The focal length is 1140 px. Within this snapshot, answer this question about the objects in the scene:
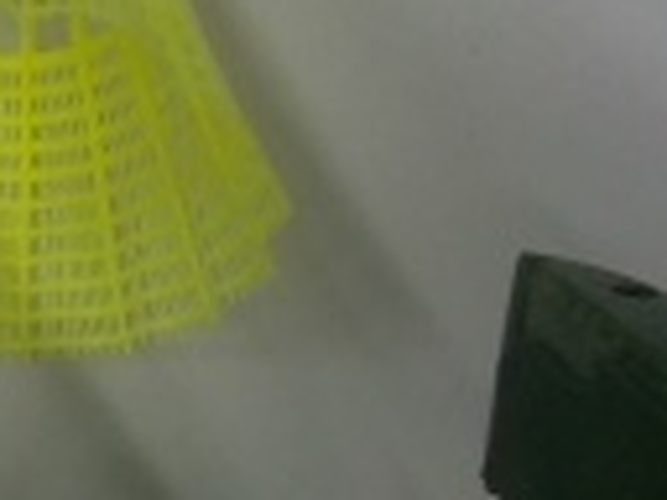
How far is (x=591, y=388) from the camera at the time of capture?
8.8cm

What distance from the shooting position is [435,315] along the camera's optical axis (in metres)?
0.14

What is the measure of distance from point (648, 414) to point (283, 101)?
0.07 metres

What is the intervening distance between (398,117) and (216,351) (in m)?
0.04

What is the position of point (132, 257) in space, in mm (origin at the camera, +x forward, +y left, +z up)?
(126, 22, -1)

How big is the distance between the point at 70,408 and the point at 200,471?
16 mm

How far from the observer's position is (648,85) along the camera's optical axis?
0.15 meters

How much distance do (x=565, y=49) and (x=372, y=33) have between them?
2.3cm

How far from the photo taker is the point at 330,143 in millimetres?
139

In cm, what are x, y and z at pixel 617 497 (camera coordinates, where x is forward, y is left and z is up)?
(8.5, -1.9, -1.7)

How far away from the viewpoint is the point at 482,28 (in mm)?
145

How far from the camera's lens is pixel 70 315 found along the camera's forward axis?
0.12 m

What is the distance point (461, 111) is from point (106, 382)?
53mm

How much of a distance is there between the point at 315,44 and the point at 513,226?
0.03 metres

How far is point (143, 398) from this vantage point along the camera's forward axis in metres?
0.13

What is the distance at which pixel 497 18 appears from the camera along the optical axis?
14.6 cm

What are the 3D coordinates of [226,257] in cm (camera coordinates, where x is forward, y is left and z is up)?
(12.8, 1.2, -0.1)

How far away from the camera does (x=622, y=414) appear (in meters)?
0.08
